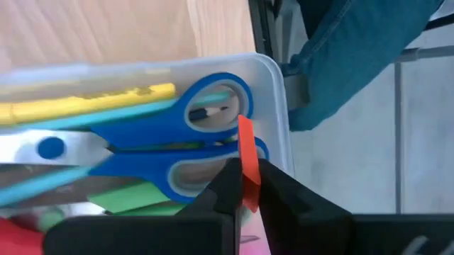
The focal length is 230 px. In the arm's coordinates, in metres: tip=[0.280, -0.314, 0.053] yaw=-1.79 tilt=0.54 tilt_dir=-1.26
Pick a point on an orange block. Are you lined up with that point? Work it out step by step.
Orange block: pixel (245, 161)
Spot straight below the gripper: (224, 158)
Gap right in the picture ≈ -0.008 m, ignoring height (the point only appears right of the landing spot because of the viewpoint)
Gap up in the picture ≈ 0.007 m
Picture right, in the arm's axes = (cos(yaw), sin(yaw)) = (cos(-1.79), sin(-1.79)) = (-0.217, -0.976)
Picture up, in the arm's axes = (-sin(yaw), cos(yaw)) = (0.976, -0.217)
Move = gap right · picture right + gap up · picture up = -0.008 · (-0.217, -0.976) + 0.007 · (0.976, -0.217) = (0.009, 0.006) m
Goal = tip + move = (0.280, -0.314) + (0.009, 0.006) = (0.289, -0.308) m
Length of the move = √(0.009² + 0.006²) = 0.011 m
Lined up (within 0.02 m)? 0.011 < 0.02, so yes
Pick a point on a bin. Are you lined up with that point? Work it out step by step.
Bin: pixel (273, 99)
Spot straight below the gripper: (224, 158)
Gap right in the picture ≈ 0.030 m
Gap up in the picture ≈ 0.035 m
Picture right, in the arm's axes = (cos(yaw), sin(yaw)) = (cos(-1.79), sin(-1.79)) = (-0.217, -0.976)
Picture up, in the arm's axes = (-sin(yaw), cos(yaw)) = (0.976, -0.217)
Move = gap right · picture right + gap up · picture up = 0.030 · (-0.217, -0.976) + 0.035 · (0.976, -0.217) = (0.028, -0.037) m
Goal = tip + move = (0.280, -0.314) + (0.028, -0.037) = (0.308, -0.351) m
Length of the move = √(0.028² + (-0.037)²) = 0.046 m
Lined up (within 0.02 m)? 0.046 ≥ 0.02, so no
